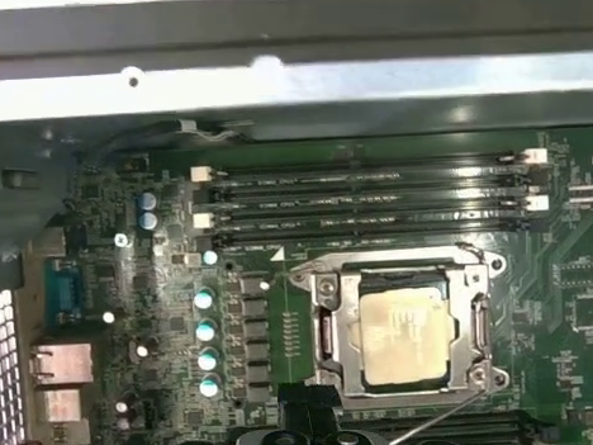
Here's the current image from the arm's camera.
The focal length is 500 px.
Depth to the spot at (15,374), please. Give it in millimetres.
approx. 199 millimetres
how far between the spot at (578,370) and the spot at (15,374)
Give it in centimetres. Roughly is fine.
approx. 26 centimetres
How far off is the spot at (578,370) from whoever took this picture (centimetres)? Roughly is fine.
approx. 25 centimetres
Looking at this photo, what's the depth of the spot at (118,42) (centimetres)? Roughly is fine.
approx. 8 centimetres
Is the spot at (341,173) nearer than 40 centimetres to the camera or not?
yes
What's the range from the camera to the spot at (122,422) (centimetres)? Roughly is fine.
approx. 23 centimetres
